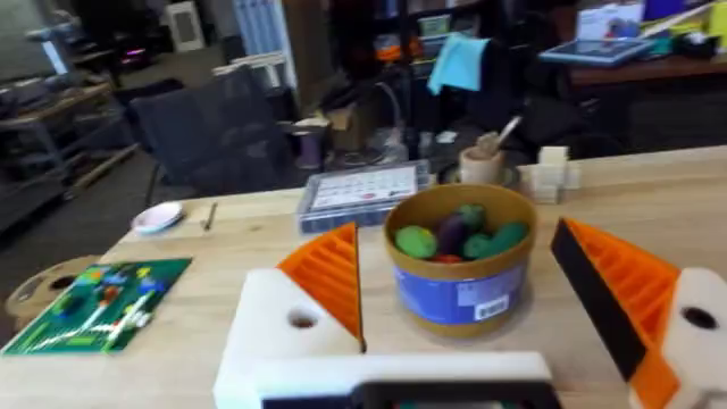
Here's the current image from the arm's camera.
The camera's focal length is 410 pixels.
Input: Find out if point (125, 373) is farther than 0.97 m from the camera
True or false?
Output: false
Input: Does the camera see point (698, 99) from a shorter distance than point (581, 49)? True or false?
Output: false
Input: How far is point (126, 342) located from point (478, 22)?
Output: ~3.52 m
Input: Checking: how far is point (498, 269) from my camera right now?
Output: ~0.33 m
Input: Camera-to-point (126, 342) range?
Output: ~0.46 m
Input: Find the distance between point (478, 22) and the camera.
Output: ~3.32 m
